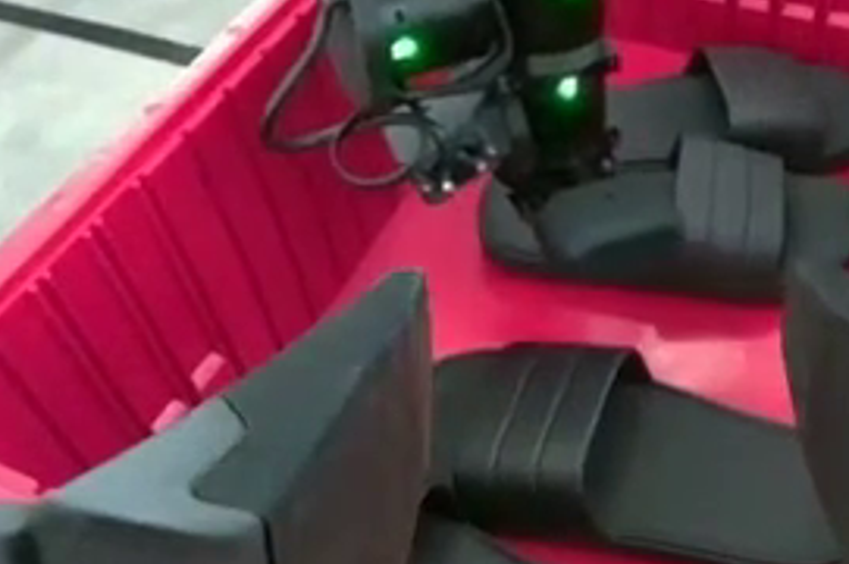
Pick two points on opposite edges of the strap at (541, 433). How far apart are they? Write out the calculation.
True span ≈ 9.7 cm
Edges: (541, 346), (541, 531)
Apparent span = 531 − 346 = 185 px
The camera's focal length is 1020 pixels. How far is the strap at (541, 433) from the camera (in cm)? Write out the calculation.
Distance from the camera = focal length × true span ÷ apparent span = 1020 × 9.7 ÷ 185 = 53.5 cm
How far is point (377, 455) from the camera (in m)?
0.080
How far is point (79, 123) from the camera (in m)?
2.346
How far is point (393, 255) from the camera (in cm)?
63.7
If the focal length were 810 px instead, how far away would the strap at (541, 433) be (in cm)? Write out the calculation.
Distance from the camera = focal length × true span ÷ apparent span = 810 × 9.7 ÷ 185 = 42.5 cm
